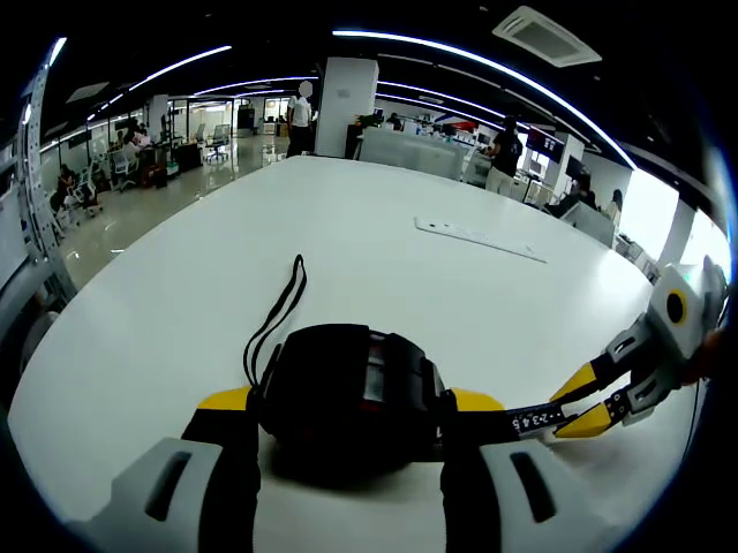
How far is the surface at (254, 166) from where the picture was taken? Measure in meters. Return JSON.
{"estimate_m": 3.451}
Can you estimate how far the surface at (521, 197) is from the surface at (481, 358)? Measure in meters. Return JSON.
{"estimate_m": 3.494}
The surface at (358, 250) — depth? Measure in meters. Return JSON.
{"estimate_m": 0.314}
